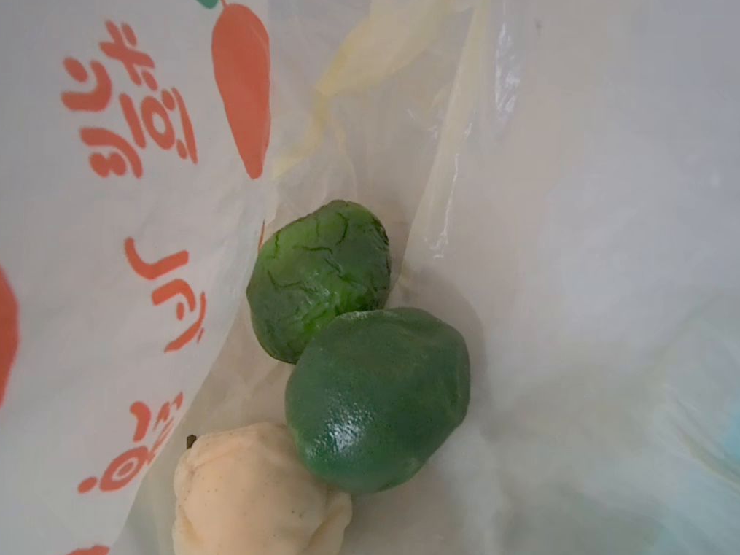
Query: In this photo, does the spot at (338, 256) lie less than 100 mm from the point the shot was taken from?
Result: No.
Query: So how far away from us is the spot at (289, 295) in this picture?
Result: ~211 mm.
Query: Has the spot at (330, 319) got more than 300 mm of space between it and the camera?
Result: No.
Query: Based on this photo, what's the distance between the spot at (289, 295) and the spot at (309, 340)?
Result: ~22 mm.
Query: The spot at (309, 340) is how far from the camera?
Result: ~201 mm.
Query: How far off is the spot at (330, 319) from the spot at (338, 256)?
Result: ~27 mm.
